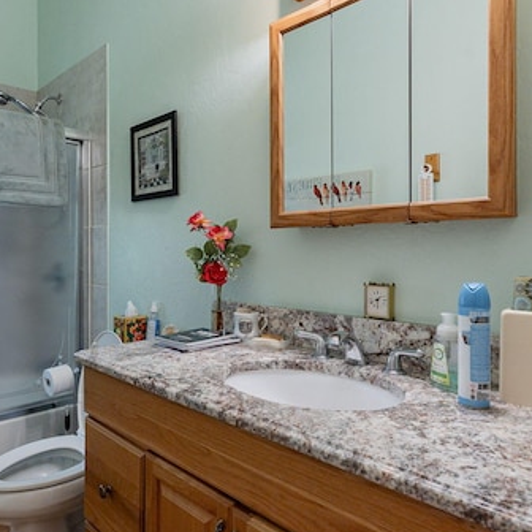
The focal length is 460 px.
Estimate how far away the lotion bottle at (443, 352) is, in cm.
92.3
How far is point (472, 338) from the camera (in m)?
0.802
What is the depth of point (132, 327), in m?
1.863
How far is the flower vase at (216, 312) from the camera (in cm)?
151.2
